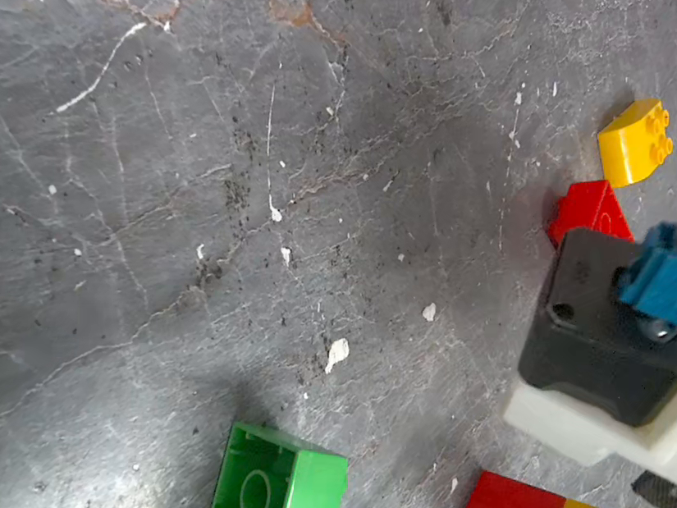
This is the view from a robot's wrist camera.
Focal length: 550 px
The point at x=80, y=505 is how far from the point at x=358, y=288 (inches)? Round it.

4 in

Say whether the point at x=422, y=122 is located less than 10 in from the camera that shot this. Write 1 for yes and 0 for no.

1

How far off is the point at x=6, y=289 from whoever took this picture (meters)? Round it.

0.12 m

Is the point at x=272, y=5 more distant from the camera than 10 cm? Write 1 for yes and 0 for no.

1

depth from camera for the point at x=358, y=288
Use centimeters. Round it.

19 cm

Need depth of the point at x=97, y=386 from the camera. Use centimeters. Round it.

13 cm

